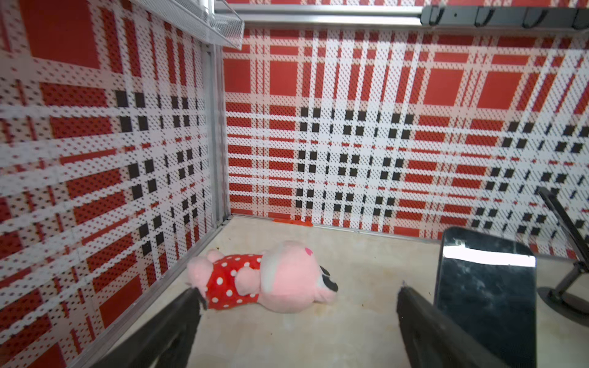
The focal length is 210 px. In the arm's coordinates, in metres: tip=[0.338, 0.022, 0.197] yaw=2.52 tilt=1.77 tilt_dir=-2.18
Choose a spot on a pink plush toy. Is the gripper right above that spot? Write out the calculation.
Pink plush toy: at (281, 279)
Where the gripper would land: below the picture
Offset right in the picture ≈ -0.014 m
Offset up in the picture ≈ 0.151 m
Picture right, in the arm's axes = (cos(yaw), sin(yaw)) = (cos(2.52), sin(2.52)) = (-0.813, 0.582)
Picture up, in the arm's axes = (-sin(yaw), cos(yaw)) = (-0.582, -0.813)
Move = offset right × picture right + offset up × picture up = -0.014 × (-0.813, 0.582) + 0.151 × (-0.582, -0.813) = (-0.076, -0.131) m
Goal = tip + move = (0.338, 0.022) + (-0.076, -0.131) = (0.262, -0.109) m
Distance to move = √((-0.076)² + (-0.131)²) = 0.151 m
Lined up (within 0.02 m)? 0.151 ≥ 0.02, so no
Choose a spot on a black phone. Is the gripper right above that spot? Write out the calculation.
Black phone: at (485, 282)
Where the gripper would land: below the picture
Offset right in the picture ≈ 0.174 m
Offset up in the picture ≈ 0.079 m
Picture right, in the arm's axes = (cos(yaw), sin(yaw)) = (cos(2.52), sin(2.52)) = (-0.813, 0.582)
Picture up, in the arm's axes = (-sin(yaw), cos(yaw)) = (-0.582, -0.813)
Move = offset right × picture right + offset up × picture up = 0.174 × (-0.813, 0.582) + 0.079 × (-0.582, -0.813) = (-0.187, 0.037) m
Goal = tip + move = (0.338, 0.022) + (-0.187, 0.037) = (0.151, 0.059) m
Distance to move = √((-0.187)² + 0.037²) = 0.191 m
Lined up (within 0.02 m)? 0.191 ≥ 0.02, so no
